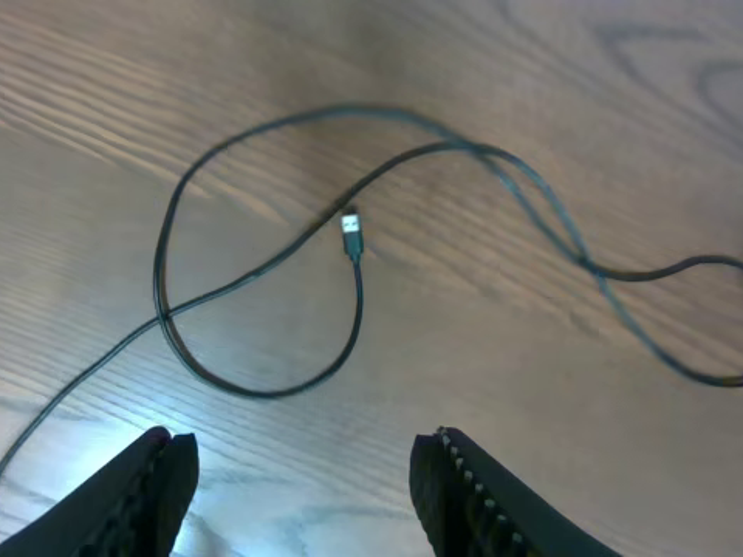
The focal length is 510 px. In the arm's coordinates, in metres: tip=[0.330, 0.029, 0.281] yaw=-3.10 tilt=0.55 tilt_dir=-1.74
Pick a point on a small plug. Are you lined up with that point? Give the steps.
Small plug: pixel (352, 218)
Going straight down, the gripper lands at: (254, 352)
Gap right in the picture ≈ 0.071 m
Gap up in the picture ≈ 0.101 m
Picture right, in the arm's axes = (cos(yaw), sin(yaw)) = (cos(-3.10), sin(-3.10)) = (-0.999, -0.042)
Picture up, in the arm's axes = (-sin(yaw), cos(yaw)) = (0.042, -0.999)
Move = gap right × picture right + gap up × picture up = 0.071 × (-0.999, -0.042) + 0.101 × (0.042, -0.999) = (-0.067, -0.104) m
New position = tip + move = (0.330, 0.029) + (-0.067, -0.104) = (0.263, -0.075) m
Distance to move = √((-0.067)² + (-0.104)²) = 0.124 m
Lined up (within 0.02 m)? 0.124 ≥ 0.02, so no
